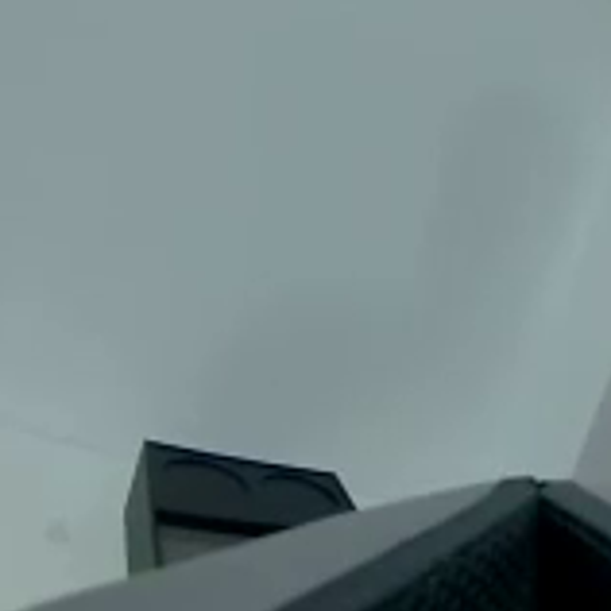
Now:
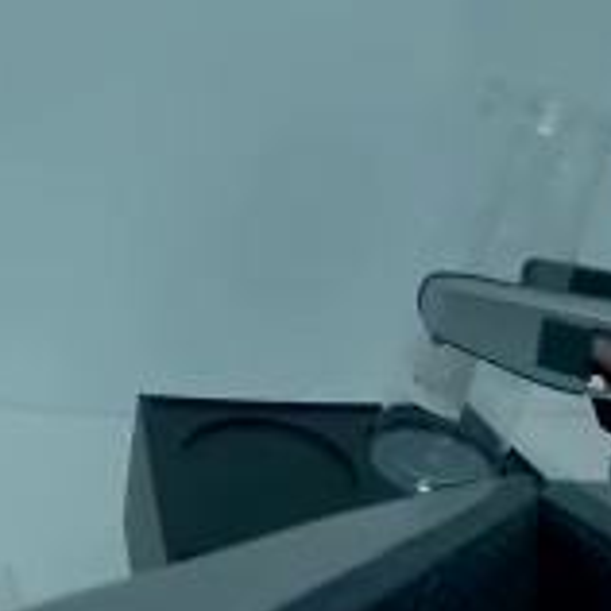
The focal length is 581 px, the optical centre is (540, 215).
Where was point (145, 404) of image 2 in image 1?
[148, 448]
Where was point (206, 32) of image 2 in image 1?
[203, 239]
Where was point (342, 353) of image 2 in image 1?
[272, 433]
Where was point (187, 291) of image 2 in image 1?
[180, 384]
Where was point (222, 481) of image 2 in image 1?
[182, 485]
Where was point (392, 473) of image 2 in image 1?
[273, 497]
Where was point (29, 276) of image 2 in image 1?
[89, 365]
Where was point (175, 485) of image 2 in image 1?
[159, 482]
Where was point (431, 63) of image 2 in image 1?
[340, 257]
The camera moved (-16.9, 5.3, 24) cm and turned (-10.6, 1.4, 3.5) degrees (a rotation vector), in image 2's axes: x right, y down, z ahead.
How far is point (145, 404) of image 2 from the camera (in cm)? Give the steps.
Match in image 1: (148, 448)
Lens distortion: too large to triangulate
Depth ≈ 25.0 cm
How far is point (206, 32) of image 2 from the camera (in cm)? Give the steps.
Match in image 1: (203, 239)
Lens distortion: too large to triangulate
Depth ≈ 31.5 cm
